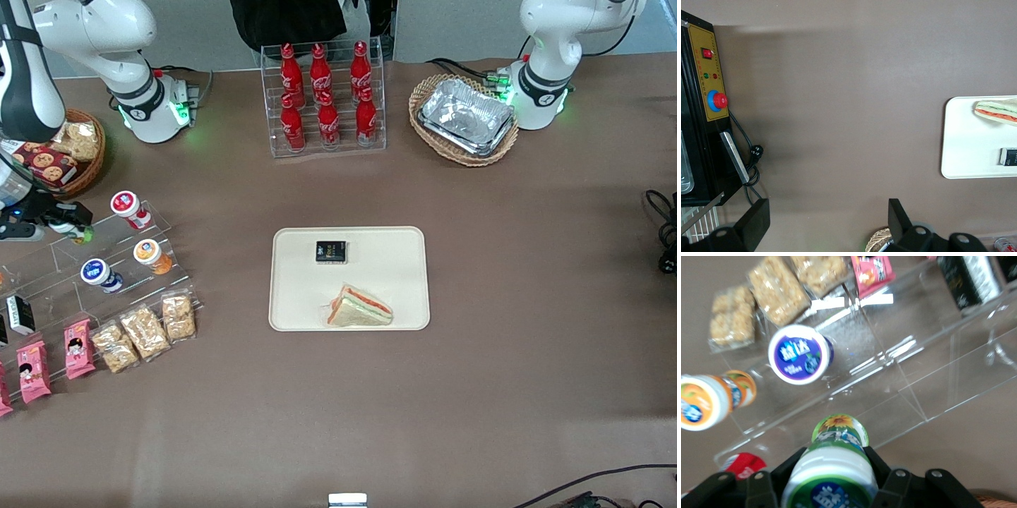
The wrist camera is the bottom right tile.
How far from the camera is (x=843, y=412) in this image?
0.368m

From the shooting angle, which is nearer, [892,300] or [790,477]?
[790,477]

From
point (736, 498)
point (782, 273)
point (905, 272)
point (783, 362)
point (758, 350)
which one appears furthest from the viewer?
point (758, 350)

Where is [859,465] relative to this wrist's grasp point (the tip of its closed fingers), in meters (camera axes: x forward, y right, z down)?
(-0.048, 0.014, -0.009)

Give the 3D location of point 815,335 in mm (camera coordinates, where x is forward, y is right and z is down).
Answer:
(185, -33, -43)

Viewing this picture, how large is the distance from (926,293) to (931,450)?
280mm

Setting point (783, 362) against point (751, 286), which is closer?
point (783, 362)

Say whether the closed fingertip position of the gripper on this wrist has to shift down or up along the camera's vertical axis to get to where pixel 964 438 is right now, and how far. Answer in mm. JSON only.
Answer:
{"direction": "down", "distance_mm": 51}

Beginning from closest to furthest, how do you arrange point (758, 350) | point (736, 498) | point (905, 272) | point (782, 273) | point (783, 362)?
point (736, 498) → point (783, 362) → point (782, 273) → point (905, 272) → point (758, 350)

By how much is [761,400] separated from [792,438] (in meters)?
0.091

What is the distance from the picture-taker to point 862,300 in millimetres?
337

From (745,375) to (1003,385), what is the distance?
41.7 cm

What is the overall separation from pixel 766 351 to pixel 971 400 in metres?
0.374

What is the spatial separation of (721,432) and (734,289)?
0.859 ft

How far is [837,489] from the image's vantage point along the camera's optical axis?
0.330 ft

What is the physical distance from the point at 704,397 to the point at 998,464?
47.4 cm

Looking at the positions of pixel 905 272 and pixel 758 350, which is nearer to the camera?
pixel 905 272

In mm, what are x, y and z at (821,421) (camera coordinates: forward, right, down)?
(180, -27, 35)

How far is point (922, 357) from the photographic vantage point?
13.71 inches

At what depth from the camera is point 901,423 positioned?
367 mm

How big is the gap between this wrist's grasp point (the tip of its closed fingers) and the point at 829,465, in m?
0.054

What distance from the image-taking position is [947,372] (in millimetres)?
350

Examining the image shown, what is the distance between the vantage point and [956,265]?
20.7 centimetres

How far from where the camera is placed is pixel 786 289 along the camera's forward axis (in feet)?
0.975

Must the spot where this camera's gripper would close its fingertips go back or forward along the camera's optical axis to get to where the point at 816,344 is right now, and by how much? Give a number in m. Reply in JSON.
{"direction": "forward", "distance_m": 0.030}

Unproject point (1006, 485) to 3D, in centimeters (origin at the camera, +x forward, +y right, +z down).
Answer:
(37.8, 29.2, 19.4)

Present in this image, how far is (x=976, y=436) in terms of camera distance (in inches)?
14.41
